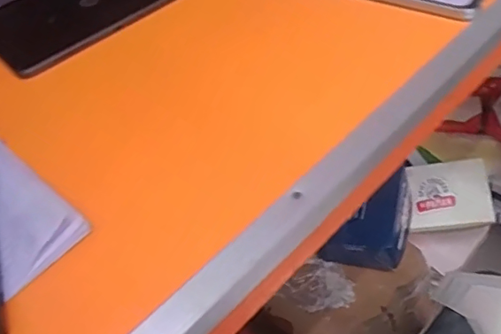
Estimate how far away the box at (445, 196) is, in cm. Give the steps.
Edge pixels: (411, 195), (491, 195)
Physical span ≈ 13.7 cm
Span in pixels = 491 - 411 = 80 px
Focal length ≈ 530 px
Distance from the camera = focal length * physical span / span in pixels = 530 * 13.7 / 80 = 90.8 cm
